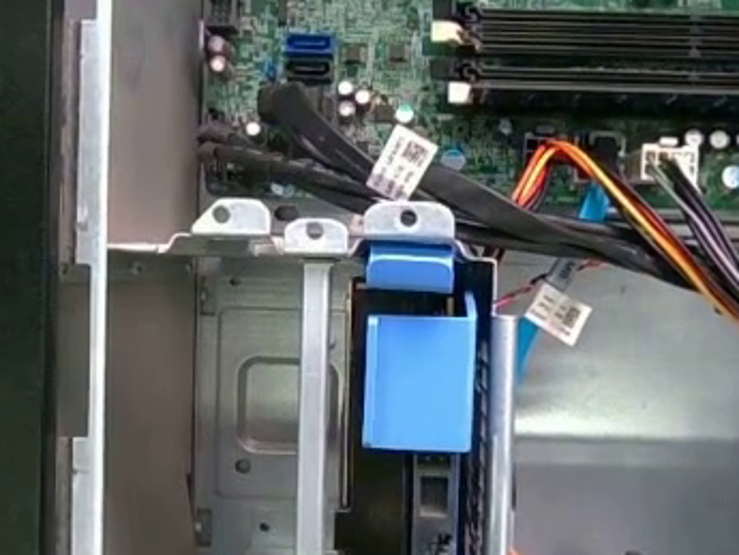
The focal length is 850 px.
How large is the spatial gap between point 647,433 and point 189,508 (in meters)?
0.172

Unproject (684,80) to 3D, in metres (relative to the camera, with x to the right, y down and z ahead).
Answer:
(0.108, -0.068, 0.287)

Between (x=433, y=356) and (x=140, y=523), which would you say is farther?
(x=140, y=523)

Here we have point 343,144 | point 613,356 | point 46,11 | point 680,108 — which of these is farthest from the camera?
point 613,356

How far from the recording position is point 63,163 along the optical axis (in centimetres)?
15.3

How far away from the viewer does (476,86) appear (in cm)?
27.5

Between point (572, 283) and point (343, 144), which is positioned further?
point (572, 283)

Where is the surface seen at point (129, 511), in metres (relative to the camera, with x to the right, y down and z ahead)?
(-0.066, 0.065, 0.236)

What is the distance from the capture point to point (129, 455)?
0.239m

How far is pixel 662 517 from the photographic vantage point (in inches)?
12.41

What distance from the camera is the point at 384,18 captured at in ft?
0.991

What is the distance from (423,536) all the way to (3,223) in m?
0.098

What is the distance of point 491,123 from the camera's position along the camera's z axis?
0.980ft

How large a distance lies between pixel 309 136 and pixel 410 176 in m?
0.035

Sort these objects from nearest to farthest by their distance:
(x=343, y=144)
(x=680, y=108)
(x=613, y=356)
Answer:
(x=343, y=144) → (x=680, y=108) → (x=613, y=356)

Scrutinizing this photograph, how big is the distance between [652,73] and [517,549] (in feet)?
0.591

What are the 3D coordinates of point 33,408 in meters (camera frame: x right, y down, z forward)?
(-0.059, 0.023, 0.151)

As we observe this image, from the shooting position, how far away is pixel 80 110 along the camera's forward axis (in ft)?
0.512

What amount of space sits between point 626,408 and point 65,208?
0.230 metres

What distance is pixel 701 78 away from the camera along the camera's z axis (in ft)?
0.934

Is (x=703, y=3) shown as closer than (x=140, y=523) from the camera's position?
No

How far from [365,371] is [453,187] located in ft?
0.285

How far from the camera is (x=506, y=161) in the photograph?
11.78 inches
